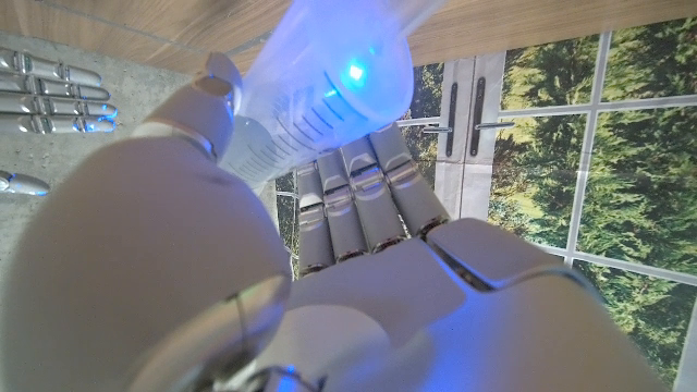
Work out whether the surface at (626, 37) or the surface at (134, 110) is the more distant one.
Answer: the surface at (134, 110)
how much deeper in the frame is the surface at (437, 71) than the surface at (632, 171)
Answer: approx. 15.7 centimetres
So how far away from us is the surface at (578, 25) in this picture?
Answer: approx. 31.8 centimetres
Distance of the surface at (244, 16) from the lens?
Answer: approx. 34.8 centimetres
Tell me the distance from the viewpoint to the surface at (585, 203).
Answer: approx. 35.6 centimetres
Estimate the true distance between the surface at (578, 25) and the surface at (585, 203).
Answer: approx. 22.1 centimetres
